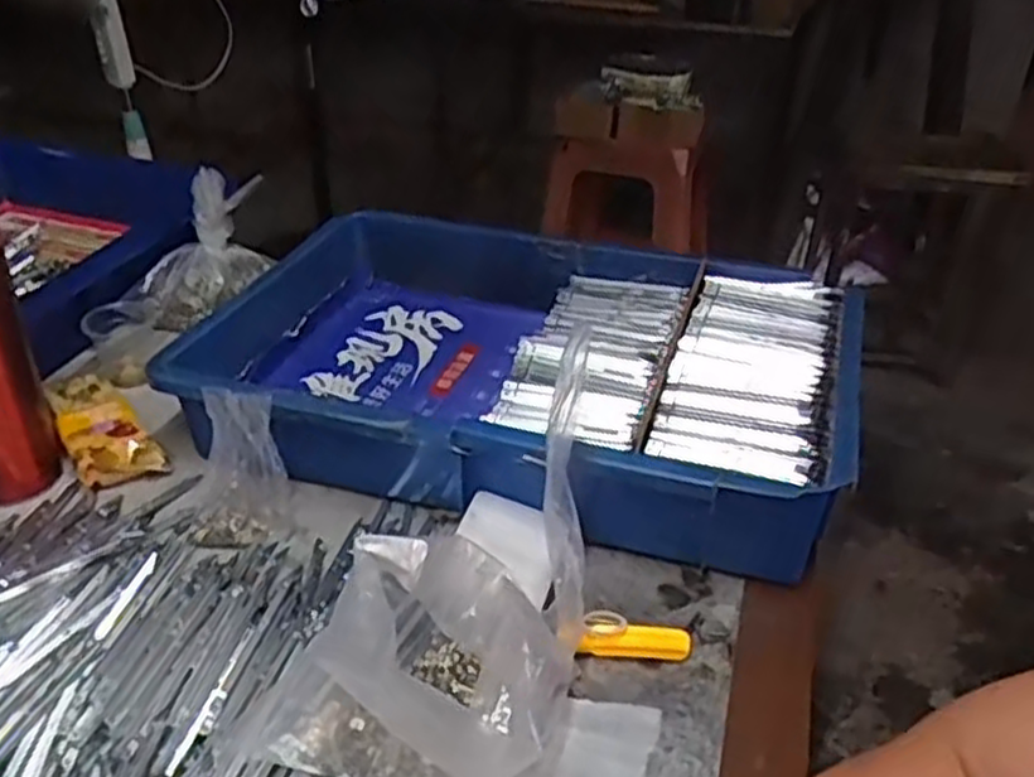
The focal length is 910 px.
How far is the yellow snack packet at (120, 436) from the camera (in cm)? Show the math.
Opposite edges: (75, 470), (160, 443)
Real size ≈ 6.0 cm
Apparent size = √((160 − 75)² + (470 − 443)²) = 89 px
Distance from the camera = focal length × real size ÷ apparent size = 910 × 6.0 ÷ 89 = 61.3 cm
